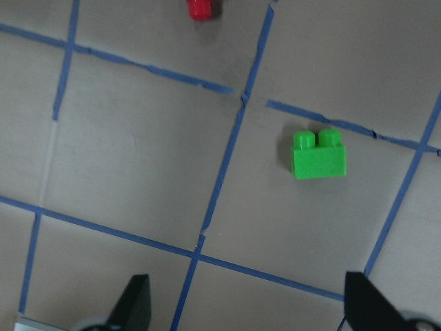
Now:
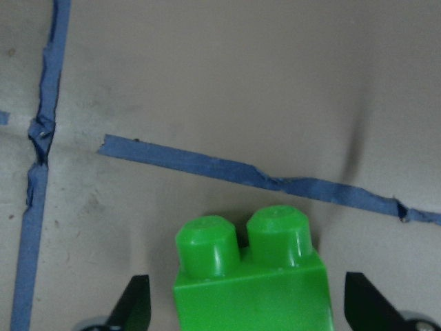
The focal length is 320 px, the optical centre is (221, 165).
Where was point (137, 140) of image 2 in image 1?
[280, 102]
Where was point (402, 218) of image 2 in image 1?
[374, 137]
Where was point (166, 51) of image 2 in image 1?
[294, 70]
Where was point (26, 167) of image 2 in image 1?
[237, 110]
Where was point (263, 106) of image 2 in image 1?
[327, 92]
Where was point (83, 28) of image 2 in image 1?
[266, 60]
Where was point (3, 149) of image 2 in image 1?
[229, 102]
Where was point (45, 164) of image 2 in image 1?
[244, 109]
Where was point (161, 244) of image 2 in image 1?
[283, 142]
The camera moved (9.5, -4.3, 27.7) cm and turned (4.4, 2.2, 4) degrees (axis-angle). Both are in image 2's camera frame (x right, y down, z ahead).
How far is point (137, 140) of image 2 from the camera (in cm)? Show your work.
In image 1: (280, 102)
Lens distortion: small
Without the rotation = (280, 102) rotated by (-4.4, -2.2, -4) degrees = (263, 124)
Disparity in x = 263 − 137 = 126 px
Pixels from centre = 263 − 221 = 42 px
Depth = (focal length × move right − pixels from centre × move ahead) ÷ disparity = (320 × 9.5 − 42 × 27.7) ÷ 126 = (3040 − 1163.4) ÷ 126 = 1876.6 ÷ 126 = 14.9 cm
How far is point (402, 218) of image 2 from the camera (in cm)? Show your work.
In image 1: (374, 137)
Lens distortion: small
Without the rotation = (374, 137) rotated by (-4.4, -2.2, -4) degrees = (357, 152)
Disparity in y = 152 − 218 = -66 px
Pixels from centre = 152 − 165 = -13 px
Depth = (focal length × move down − pixels from centre × move ahead) ÷ disparity = (320 × (-4.3) − (-13) × 27.7) ÷ (-66) = (-1376 − (-360.1)) ÷ (-66) = -1015.9 ÷ (-66) = 15.4 cm
